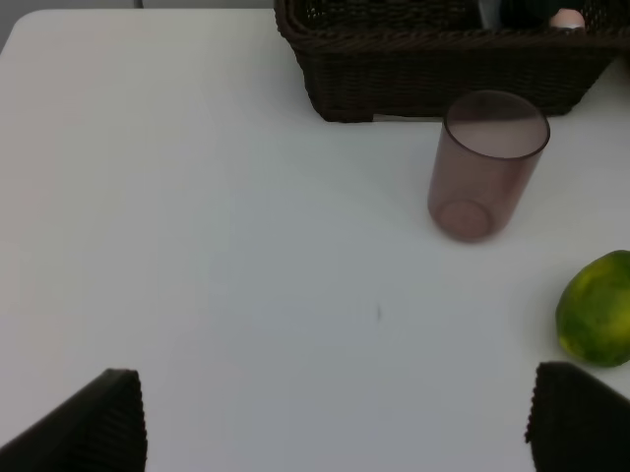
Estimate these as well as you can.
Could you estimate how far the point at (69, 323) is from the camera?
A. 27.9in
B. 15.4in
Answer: B. 15.4in
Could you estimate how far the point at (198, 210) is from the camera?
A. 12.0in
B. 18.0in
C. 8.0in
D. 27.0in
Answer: B. 18.0in
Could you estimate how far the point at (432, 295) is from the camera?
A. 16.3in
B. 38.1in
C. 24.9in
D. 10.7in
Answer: A. 16.3in
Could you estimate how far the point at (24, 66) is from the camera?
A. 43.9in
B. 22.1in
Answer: B. 22.1in
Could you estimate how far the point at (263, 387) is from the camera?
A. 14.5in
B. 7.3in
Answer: A. 14.5in
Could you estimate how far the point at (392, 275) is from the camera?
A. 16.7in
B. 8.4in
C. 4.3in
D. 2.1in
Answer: A. 16.7in
